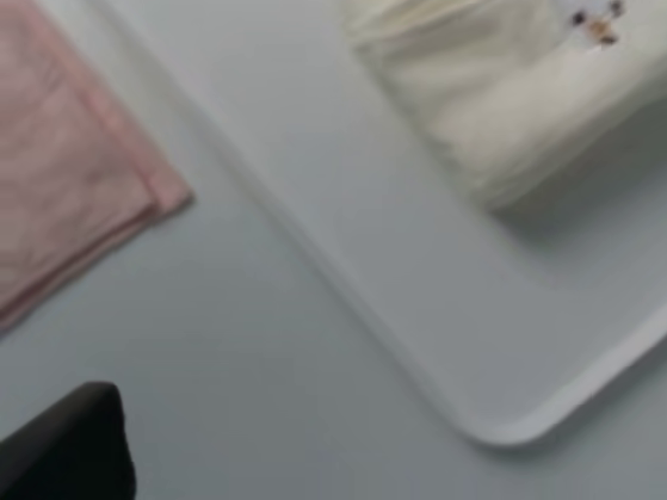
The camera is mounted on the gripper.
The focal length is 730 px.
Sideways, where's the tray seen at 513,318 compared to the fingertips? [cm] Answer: Right: 7.0cm
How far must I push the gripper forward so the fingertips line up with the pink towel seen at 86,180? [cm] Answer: Approximately 24.8cm
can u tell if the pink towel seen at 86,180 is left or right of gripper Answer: Left
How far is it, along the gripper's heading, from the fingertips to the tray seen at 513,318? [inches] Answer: Approximately 8.7in
